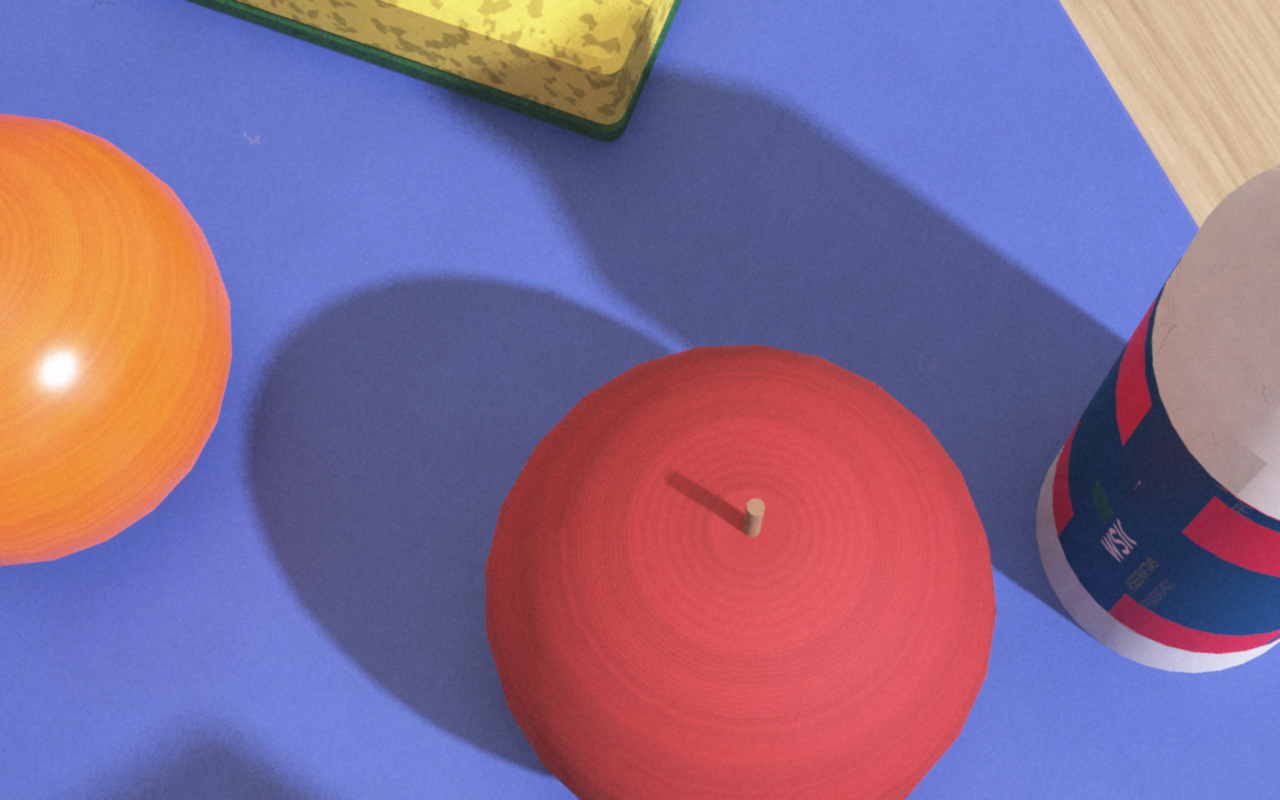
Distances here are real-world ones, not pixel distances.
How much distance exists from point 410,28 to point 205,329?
3.26 inches

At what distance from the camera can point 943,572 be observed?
0.903 feet

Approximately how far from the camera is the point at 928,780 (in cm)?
32.9

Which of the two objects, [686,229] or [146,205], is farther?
[686,229]

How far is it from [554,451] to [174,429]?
0.067m

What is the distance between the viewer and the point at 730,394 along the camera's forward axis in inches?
11.04

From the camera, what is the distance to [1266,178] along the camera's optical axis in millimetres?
257

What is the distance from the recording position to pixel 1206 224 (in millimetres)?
259

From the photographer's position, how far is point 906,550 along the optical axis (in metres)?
0.272

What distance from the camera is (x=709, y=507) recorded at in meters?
0.269

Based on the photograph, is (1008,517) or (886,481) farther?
(1008,517)

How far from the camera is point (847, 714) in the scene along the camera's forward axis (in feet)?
0.876

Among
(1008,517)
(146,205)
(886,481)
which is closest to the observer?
(886,481)

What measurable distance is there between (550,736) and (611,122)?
0.446ft

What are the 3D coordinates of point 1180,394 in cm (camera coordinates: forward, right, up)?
(25.8, 7.5, 0.1)

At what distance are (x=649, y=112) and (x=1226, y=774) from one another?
16.7cm

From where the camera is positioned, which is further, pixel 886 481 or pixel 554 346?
pixel 554 346

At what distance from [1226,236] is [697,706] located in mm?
97

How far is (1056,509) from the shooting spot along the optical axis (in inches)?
12.94

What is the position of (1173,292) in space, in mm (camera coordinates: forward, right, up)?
(260, 74, 15)

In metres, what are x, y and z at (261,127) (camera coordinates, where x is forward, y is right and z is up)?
(0.376, -0.076, 0.055)

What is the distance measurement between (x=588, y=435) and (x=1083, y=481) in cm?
8.6

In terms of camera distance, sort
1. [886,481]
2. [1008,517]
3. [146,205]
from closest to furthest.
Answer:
[886,481] < [146,205] < [1008,517]
